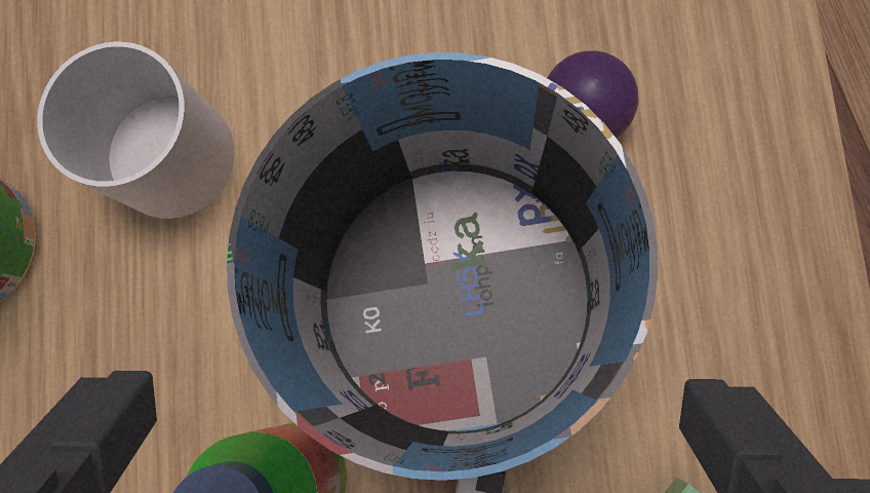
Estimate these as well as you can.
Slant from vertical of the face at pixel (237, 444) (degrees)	27 degrees
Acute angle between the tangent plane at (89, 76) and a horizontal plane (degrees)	90 degrees
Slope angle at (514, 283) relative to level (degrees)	0 degrees
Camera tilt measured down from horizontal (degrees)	79 degrees
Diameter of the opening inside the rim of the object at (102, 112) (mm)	54mm
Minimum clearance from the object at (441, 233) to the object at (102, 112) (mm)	57mm
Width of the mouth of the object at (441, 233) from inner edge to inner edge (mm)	117mm
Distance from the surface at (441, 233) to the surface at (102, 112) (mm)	157mm
